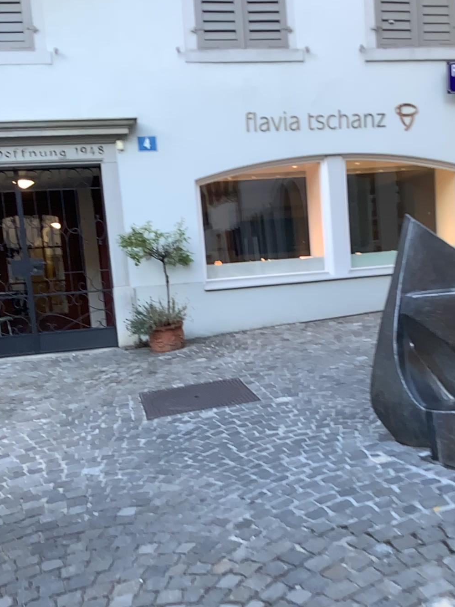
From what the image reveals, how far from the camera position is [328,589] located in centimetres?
245

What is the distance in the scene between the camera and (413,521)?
9.23ft

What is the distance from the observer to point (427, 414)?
11.3ft

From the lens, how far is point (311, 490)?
3335mm

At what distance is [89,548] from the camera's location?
3.11 m

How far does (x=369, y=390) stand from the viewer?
3862mm

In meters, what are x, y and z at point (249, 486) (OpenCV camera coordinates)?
(0.11, 0.90, 3.51)

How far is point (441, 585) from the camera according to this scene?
7.69 feet

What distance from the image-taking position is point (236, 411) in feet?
16.1

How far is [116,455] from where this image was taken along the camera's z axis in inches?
169
